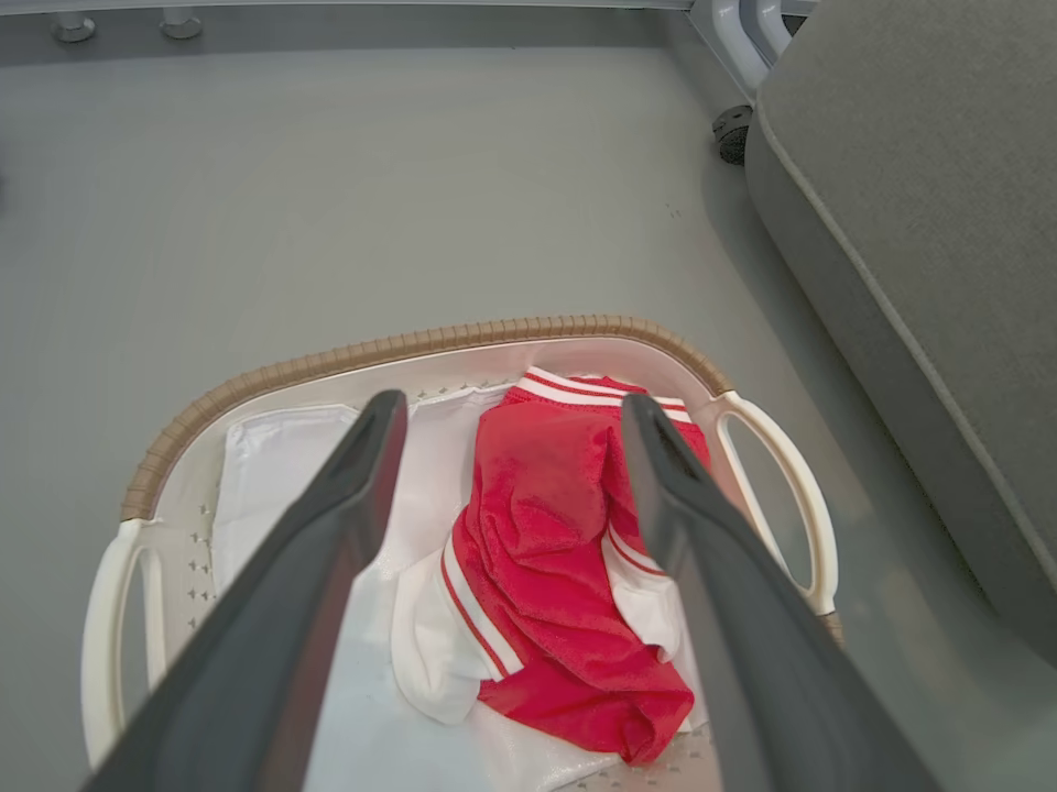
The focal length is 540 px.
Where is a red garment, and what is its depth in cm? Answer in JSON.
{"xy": [583, 683], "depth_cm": 26.7}
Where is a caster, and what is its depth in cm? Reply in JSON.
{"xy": [725, 119], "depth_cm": 59.1}
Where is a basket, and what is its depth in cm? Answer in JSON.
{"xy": [432, 361], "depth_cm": 27.8}
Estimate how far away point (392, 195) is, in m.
0.487
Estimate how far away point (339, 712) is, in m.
0.256
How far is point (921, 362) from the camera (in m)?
0.377
